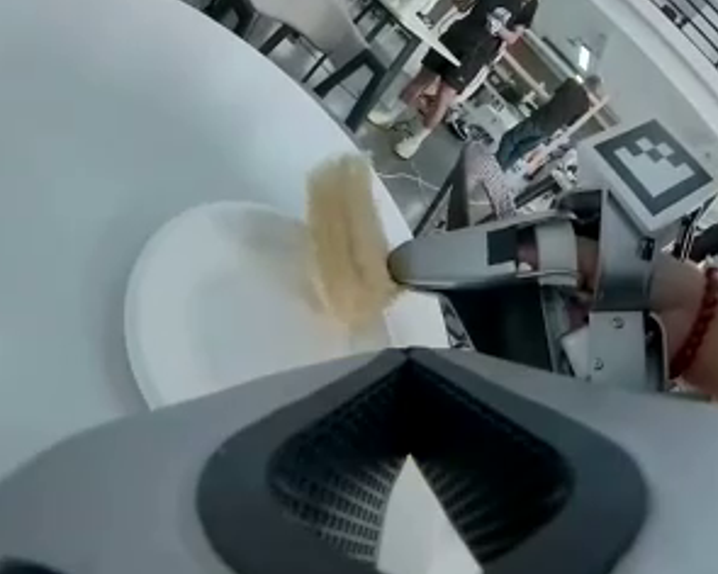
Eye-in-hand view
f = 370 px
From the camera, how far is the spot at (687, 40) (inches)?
Estimated at 104.6 in.
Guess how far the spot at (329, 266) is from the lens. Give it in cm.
22.7 cm from the camera.
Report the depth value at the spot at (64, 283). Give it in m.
Somewhere near 0.157 m.
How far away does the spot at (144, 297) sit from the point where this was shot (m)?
0.182 m.
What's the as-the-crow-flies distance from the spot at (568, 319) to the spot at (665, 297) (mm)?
Around 55 mm.
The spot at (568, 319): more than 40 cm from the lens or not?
No
